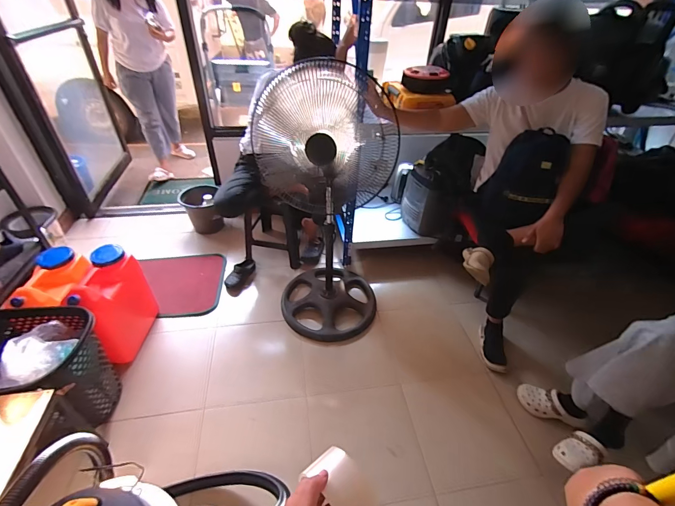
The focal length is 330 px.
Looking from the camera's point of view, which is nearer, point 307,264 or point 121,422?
point 121,422

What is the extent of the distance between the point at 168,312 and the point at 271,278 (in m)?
0.538

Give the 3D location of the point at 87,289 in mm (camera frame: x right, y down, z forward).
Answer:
(-925, 134, 1241)

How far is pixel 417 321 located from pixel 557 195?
32.07 inches

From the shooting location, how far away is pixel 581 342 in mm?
2084

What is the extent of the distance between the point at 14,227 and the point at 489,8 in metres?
2.739

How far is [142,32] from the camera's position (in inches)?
86.15

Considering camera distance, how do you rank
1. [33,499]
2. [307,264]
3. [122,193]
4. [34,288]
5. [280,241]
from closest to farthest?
1. [33,499]
2. [34,288]
3. [307,264]
4. [280,241]
5. [122,193]

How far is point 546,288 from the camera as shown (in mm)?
2178

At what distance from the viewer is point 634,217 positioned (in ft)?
5.861

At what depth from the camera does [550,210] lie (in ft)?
4.101

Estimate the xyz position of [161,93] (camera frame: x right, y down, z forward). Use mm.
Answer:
(-1281, -1166, 2443)

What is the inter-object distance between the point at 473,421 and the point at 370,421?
0.396 m

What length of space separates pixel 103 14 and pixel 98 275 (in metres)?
1.803

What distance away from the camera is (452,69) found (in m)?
1.529

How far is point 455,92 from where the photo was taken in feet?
5.066

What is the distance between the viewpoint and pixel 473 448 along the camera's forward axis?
1.224m

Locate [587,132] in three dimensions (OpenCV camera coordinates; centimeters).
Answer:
(95.5, -45.9, 128.1)

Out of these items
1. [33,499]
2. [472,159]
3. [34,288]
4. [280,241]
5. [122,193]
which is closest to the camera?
[33,499]

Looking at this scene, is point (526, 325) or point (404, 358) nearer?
point (404, 358)

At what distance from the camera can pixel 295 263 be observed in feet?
6.333

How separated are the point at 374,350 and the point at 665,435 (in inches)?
39.20

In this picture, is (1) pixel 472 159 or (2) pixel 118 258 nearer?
(2) pixel 118 258
